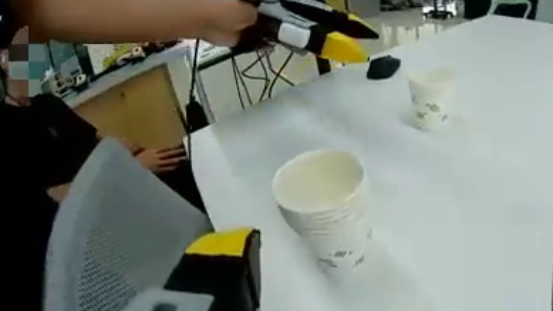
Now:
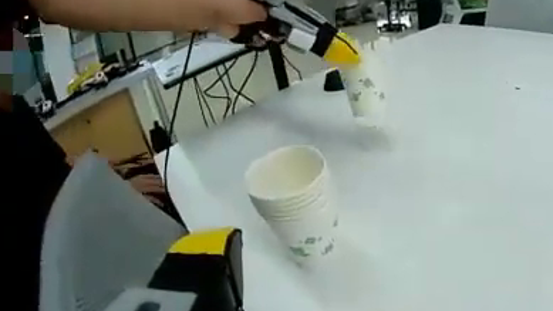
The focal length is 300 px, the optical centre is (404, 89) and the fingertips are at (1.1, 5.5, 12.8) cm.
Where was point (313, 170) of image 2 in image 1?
[348, 182]
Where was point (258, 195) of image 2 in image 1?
[286, 205]
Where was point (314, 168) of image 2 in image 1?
[350, 179]
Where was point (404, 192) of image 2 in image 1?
[445, 202]
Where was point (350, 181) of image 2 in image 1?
[388, 184]
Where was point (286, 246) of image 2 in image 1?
[314, 256]
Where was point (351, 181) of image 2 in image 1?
[390, 184]
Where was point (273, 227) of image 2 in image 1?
[302, 238]
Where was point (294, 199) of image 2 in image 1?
[327, 213]
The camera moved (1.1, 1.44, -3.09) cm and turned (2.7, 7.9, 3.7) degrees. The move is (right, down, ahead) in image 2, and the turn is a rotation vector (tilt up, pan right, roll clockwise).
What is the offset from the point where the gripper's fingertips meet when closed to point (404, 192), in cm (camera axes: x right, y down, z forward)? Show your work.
Same point in image 1: (445, 202)
Lens distortion: small
Corrected for the turn = (445, 202) rotated by (-2.7, -7.9, -3.7) degrees = (411, 216)
Disparity in y = 216 − 192 = 24 px
Pixels from centre = 216 − 89 = 127 px
Depth = (focal length × move down − pixels from centre × move ahead) ÷ disparity = (300 × 1.44 − 127 × (-3.09)) ÷ 24 = (432 − (-392.43)) ÷ 24 = 824.43 ÷ 24 = 34.4 cm
Right of the camera ≈ 0.0 cm
Down from the camera ≈ 12.3 cm
From the fingertips = (right, down, depth) − fingertips = (0.0, 12.3, 34.4) − (1.1, 5.5, 12.8) = (-1.1, 6.8, 21.6) cm
Between the fingers? no
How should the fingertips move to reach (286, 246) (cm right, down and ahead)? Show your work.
Same point in image 1: (314, 256)
Lens distortion: significant, but it mostly cancels in the depth
Corrected for the turn = (314, 256) rotated by (-2.7, -7.9, -3.7) degrees = (276, 292)
Disparity in y = 292 − 246 = 46 px
Pixels from centre = 292 − 89 = 203 px
Depth = (focal length × move down − pixels from centre × move ahead) ÷ disparity = (300 × 1.44 − 203 × (-3.09)) ÷ 46 = (432 − (-627.27)) ÷ 46 = 1059.27 ÷ 46 = 23.0 cm
Right of the camera ≈ -10.7 cm
Down from the camera ≈ 14.3 cm
From the fingertips = (right, down, depth) − fingertips = (-10.7, 14.3, 23.0) − (1.1, 5.5, 12.8) = (-11.8, 8.8, 10.2) cm
Between the fingers? no
